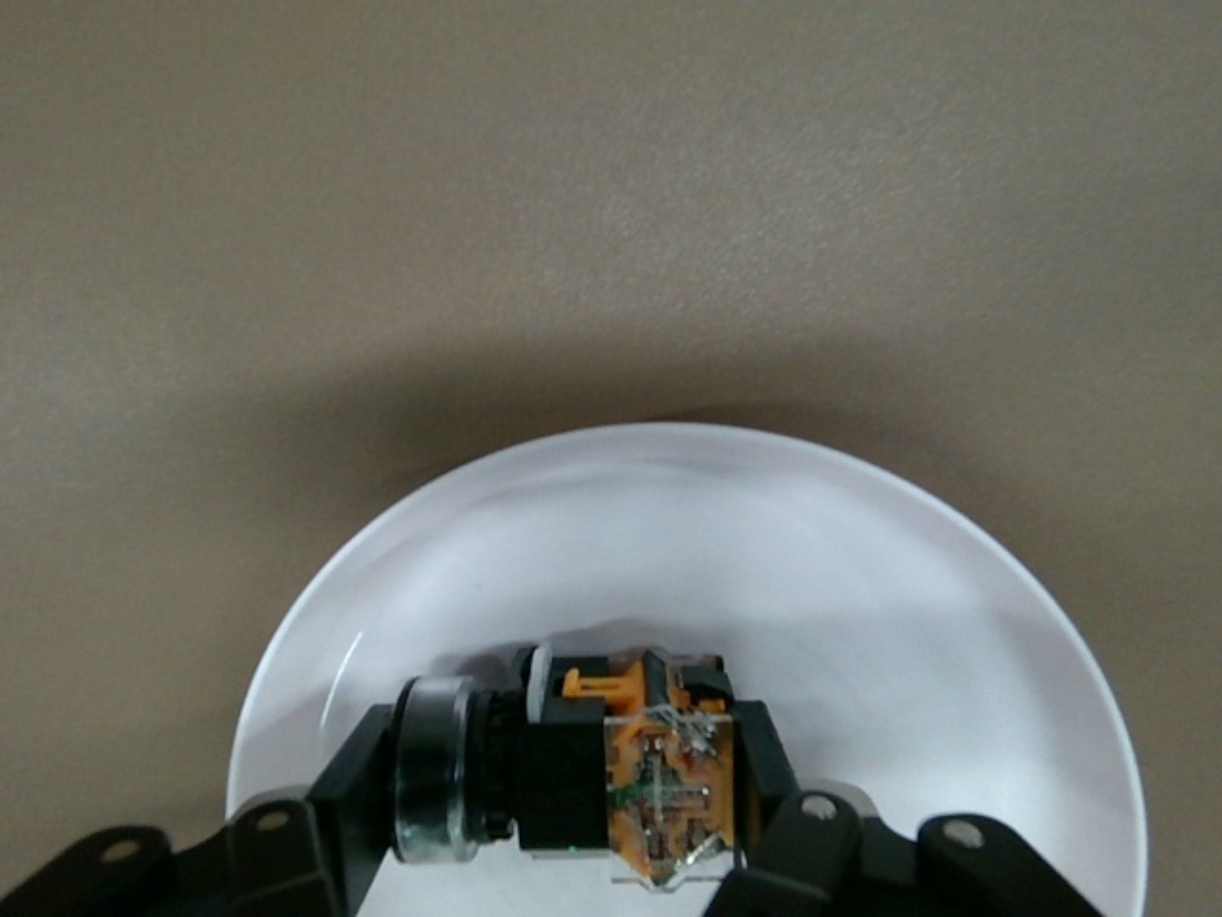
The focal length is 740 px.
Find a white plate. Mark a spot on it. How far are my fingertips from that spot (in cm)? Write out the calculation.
Where the fingertips would meet: at (566, 730), depth ≈ 16.4 cm
White plate: at (923, 677), depth ≈ 15.3 cm
Ahead = object depth - fingertip depth = 15.3 - 16.4 = -1.1 cm
Right of the fingertips ≈ 7.5 cm
Down from the fingertips ≈ -1.5 cm
Straight-line distance = sqrt(ahead^2 + right^2 + down^2) = sqrt((-1.1)^2 + 7.5^2 + (-1.5)^2) = 7.7 cm
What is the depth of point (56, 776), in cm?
17.7
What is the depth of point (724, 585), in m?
0.152
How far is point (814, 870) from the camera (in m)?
0.093
